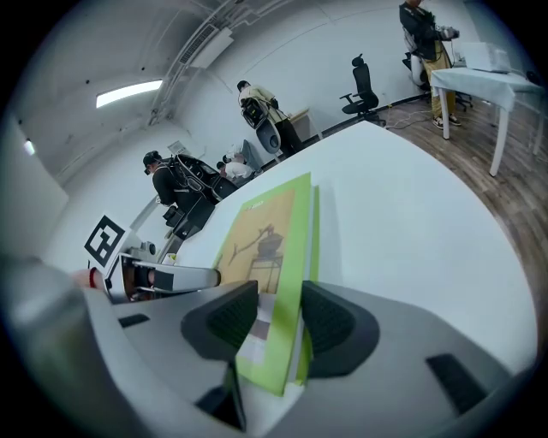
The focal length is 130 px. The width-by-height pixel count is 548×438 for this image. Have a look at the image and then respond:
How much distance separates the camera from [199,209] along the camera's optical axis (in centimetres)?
50.1

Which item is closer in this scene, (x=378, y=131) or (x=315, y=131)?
(x=378, y=131)

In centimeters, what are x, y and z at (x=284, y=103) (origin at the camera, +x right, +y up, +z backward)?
(11.0, 243.3, -218.5)

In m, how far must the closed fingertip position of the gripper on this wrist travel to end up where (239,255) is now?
0.055

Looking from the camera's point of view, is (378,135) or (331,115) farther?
(331,115)

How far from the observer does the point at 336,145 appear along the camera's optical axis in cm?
26.4

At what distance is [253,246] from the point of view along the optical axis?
13.9 cm

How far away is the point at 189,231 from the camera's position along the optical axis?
503mm

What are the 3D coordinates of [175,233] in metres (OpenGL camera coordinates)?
(-0.520, -0.074, -0.547)

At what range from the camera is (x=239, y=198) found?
0.415 metres

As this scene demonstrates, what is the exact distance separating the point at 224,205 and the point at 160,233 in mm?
2695

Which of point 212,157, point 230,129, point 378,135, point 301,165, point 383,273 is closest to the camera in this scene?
point 383,273

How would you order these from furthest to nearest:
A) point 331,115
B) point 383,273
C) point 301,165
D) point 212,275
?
1. point 331,115
2. point 301,165
3. point 212,275
4. point 383,273

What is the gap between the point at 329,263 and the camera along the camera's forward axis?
0.118m

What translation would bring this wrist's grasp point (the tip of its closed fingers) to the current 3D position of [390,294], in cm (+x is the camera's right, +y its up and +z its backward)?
(8.9, -0.3, 3.7)

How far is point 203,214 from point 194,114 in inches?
150.09

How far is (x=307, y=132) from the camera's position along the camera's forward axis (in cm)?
260.7

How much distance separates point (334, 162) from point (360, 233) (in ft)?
0.546

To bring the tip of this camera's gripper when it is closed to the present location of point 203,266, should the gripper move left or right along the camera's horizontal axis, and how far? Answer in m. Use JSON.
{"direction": "left", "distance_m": 0.176}

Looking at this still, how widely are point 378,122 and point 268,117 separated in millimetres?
1864

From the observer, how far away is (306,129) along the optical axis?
2.569 m

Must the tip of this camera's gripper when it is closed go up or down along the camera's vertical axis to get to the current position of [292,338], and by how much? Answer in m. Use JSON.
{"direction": "down", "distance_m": 0.035}

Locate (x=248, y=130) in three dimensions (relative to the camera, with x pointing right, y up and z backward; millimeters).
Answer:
(-746, 2141, -2741)

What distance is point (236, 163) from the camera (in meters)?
2.794

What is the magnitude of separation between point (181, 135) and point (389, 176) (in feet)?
14.566

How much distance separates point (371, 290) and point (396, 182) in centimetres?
12.7

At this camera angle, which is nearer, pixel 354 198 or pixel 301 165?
pixel 354 198
